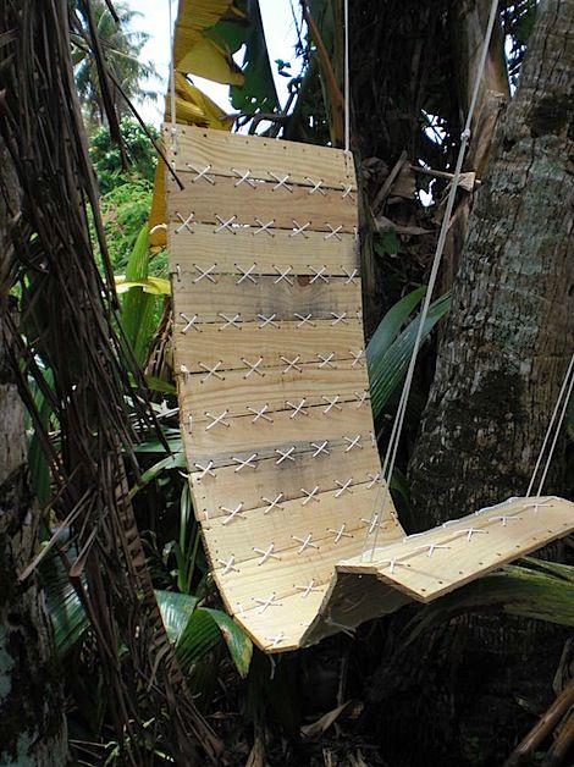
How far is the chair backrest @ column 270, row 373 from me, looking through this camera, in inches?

Its depth is about 122.4 in.

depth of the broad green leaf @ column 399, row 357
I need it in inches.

Estimated at 136.0 in.

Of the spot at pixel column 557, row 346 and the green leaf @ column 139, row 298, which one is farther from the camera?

Looks like the green leaf @ column 139, row 298.

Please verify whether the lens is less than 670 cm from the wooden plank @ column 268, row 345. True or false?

true

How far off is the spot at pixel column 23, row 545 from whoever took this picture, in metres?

The spot at pixel column 23, row 545 sits about 2.347 m away.

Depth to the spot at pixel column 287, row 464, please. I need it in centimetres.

Estimated at 309.1 cm.

